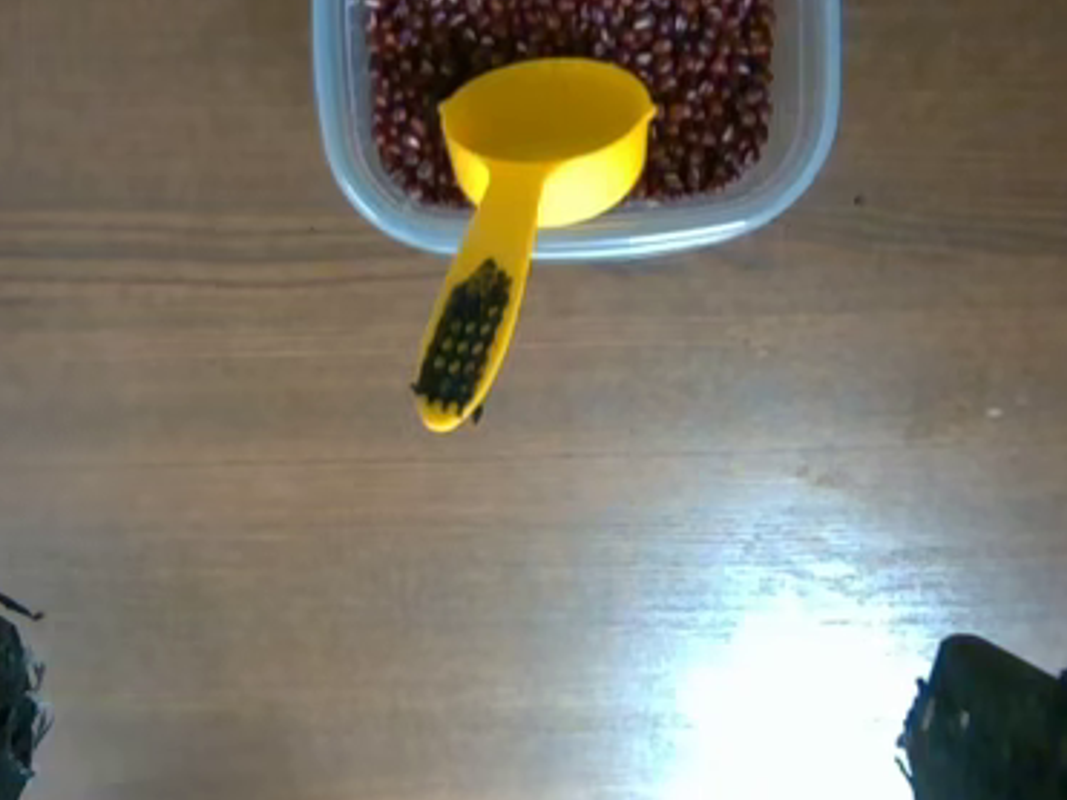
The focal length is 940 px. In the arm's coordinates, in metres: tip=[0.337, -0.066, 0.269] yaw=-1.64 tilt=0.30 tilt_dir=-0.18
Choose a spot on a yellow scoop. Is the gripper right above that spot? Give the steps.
Yellow scoop: pixel (536, 142)
Spot straight below the gripper: (468, 406)
Error right in the image ≈ 0.019 m
Error up in the image ≈ 0.067 m
Image right, in the arm's axes = (cos(yaw), sin(yaw)) = (cos(-1.64), sin(-1.64)) = (-0.069, -0.998)
Image up, in the arm's axes = (-sin(yaw), cos(yaw)) = (0.998, -0.069)
Move = error right × image right + error up × image up = 0.019 × (-0.069, -0.998) + 0.067 × (0.998, -0.069) = (0.066, -0.024) m
Goal = tip + move = (0.337, -0.066) + (0.066, -0.024) = (0.403, -0.090) m
Length of the move = √(0.066² + (-0.024)²) = 0.070 m
Lined up (within 0.02 m)? 0.070 ≥ 0.02, so no
